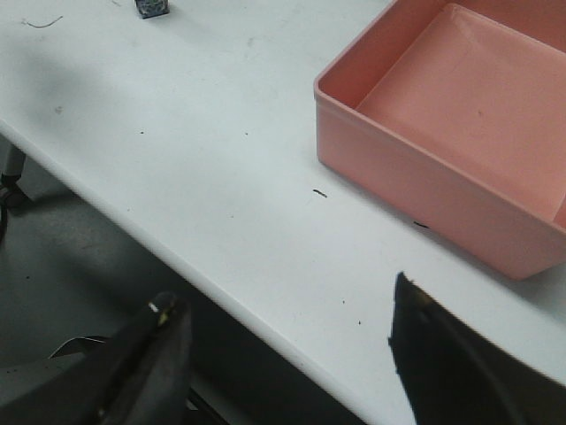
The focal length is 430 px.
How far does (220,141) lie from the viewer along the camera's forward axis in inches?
17.62

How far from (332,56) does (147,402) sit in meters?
0.478

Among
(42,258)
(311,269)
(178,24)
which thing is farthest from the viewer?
(42,258)

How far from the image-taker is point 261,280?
0.376 metres

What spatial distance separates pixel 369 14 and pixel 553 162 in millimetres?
273

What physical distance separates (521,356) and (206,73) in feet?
1.340

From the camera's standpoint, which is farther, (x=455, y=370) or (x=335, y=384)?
(x=335, y=384)

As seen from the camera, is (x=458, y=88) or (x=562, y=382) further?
(x=458, y=88)

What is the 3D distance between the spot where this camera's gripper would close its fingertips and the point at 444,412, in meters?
0.044

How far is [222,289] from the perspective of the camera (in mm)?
372

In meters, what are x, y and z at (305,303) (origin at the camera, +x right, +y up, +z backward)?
(0.021, -0.085, -0.368)

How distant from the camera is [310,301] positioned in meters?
0.368

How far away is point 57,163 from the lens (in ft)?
1.408

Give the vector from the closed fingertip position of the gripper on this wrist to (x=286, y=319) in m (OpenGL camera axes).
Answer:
(0.003, -0.065, -0.244)

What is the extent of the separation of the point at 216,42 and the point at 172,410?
0.480 meters

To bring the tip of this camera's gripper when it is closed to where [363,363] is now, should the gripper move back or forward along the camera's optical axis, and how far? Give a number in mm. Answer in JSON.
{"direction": "forward", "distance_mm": 229}

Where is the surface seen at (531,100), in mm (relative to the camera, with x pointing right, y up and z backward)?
(272, 110, -475)

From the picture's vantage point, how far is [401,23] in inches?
17.45

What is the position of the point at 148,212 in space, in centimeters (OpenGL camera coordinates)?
(-12.3, -1.0, -40.5)

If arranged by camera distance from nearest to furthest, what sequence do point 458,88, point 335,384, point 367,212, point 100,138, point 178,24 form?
point 335,384 → point 367,212 → point 100,138 → point 458,88 → point 178,24

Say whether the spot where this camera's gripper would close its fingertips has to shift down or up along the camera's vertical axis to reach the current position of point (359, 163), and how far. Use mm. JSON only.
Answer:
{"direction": "up", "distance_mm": 67}

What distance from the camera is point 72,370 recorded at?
0.078m

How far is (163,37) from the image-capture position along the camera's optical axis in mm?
517

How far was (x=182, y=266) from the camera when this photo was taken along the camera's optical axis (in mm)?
383

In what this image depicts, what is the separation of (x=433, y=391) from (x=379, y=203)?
0.335 metres

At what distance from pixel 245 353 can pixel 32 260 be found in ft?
2.101

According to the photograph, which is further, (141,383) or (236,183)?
(236,183)
